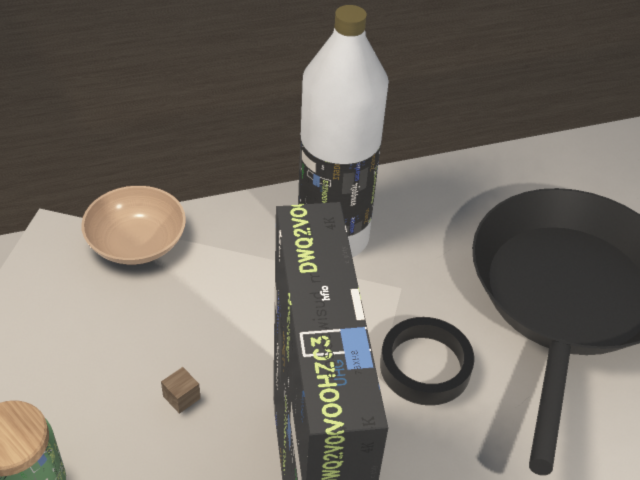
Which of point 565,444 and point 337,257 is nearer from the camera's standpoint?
point 337,257

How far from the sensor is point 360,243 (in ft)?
3.585

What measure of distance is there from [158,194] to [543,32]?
203.2 centimetres

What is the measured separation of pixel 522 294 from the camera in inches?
42.07

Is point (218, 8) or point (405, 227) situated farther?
point (218, 8)

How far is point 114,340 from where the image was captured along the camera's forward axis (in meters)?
1.004

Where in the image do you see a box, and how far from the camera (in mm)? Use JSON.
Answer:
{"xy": [323, 353], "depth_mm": 650}

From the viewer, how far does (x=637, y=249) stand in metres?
1.107

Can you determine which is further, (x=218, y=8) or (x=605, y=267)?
(x=218, y=8)

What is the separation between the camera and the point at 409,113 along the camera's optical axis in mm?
2561

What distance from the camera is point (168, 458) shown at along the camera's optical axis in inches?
35.88

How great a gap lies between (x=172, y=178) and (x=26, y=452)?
5.199 feet

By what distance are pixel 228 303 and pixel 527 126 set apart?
1687mm

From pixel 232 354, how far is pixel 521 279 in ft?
1.143

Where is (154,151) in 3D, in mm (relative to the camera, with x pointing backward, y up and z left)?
(-2410, 229, 429)

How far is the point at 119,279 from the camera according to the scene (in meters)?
1.062

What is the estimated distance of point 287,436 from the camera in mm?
794

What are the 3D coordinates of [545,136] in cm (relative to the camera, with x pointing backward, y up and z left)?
(-126.6, 14.1, -30.7)
